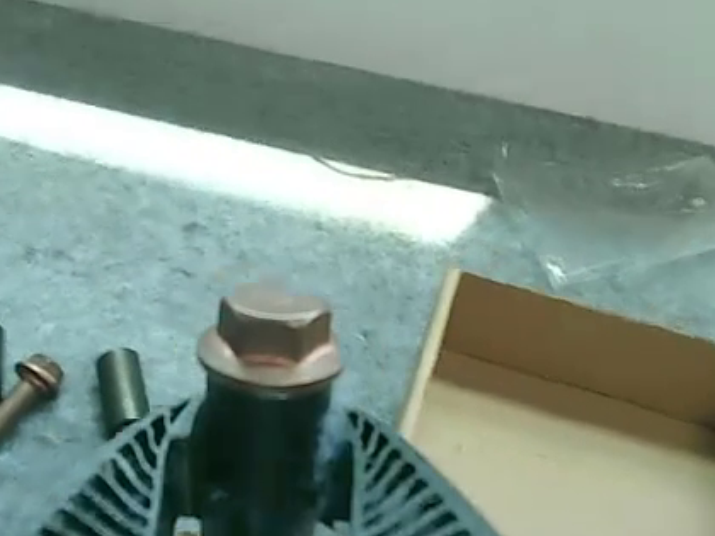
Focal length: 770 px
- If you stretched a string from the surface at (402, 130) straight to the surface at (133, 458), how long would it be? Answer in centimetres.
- Around 37.0 centimetres.
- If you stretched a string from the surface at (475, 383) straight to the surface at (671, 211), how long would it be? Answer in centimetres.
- Around 16.4 centimetres.
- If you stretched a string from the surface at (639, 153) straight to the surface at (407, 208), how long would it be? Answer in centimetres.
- Around 15.7 centimetres.
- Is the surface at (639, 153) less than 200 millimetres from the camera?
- no
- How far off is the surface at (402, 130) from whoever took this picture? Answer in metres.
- I'd say 0.455 metres.
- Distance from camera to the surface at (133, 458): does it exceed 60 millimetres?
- yes
